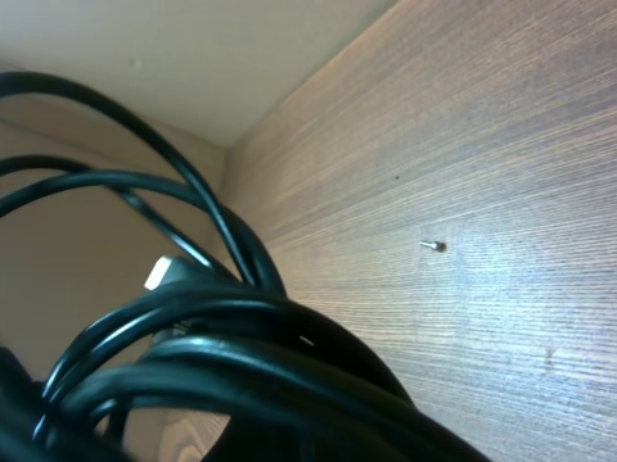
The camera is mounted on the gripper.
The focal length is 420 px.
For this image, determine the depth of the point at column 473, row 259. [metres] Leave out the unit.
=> 0.29
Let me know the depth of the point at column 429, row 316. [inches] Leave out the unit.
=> 12
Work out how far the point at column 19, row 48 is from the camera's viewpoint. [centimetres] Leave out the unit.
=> 67
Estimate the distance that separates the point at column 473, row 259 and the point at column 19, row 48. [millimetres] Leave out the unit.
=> 776
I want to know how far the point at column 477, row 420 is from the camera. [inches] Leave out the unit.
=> 10
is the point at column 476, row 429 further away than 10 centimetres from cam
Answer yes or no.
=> yes
